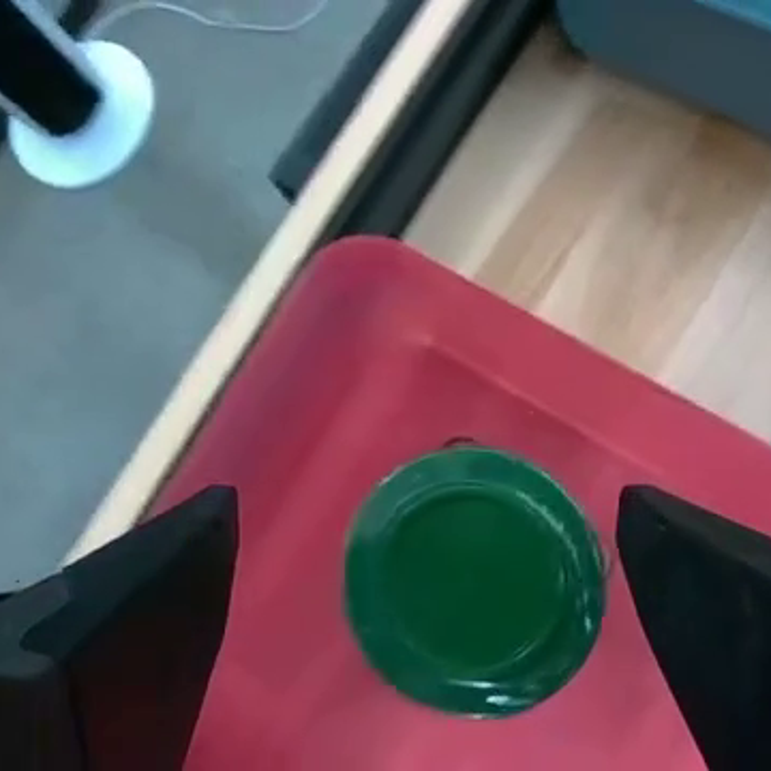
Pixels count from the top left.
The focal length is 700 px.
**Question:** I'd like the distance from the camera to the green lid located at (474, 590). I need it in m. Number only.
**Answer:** 0.116

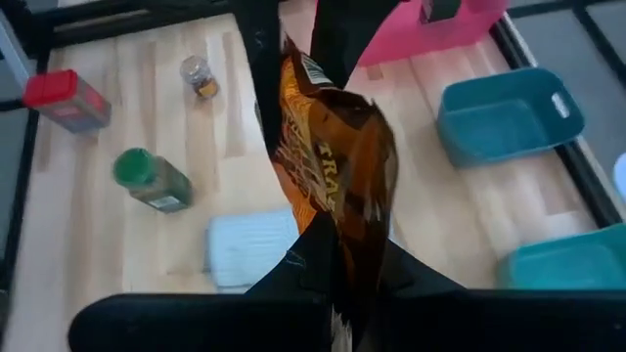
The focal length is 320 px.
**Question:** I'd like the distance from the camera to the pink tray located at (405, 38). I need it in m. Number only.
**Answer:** 0.451

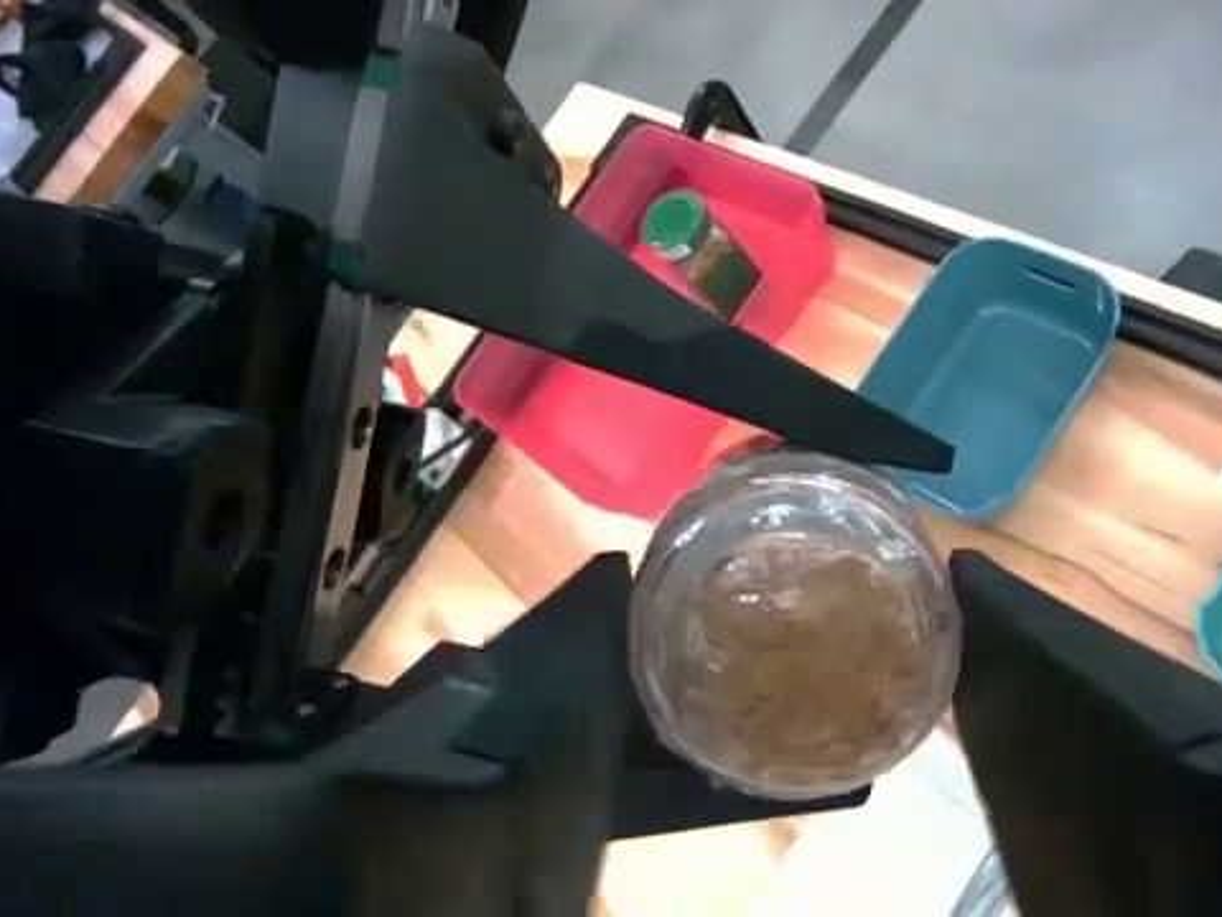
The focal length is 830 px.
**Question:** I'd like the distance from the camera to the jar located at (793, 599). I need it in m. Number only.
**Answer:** 0.087

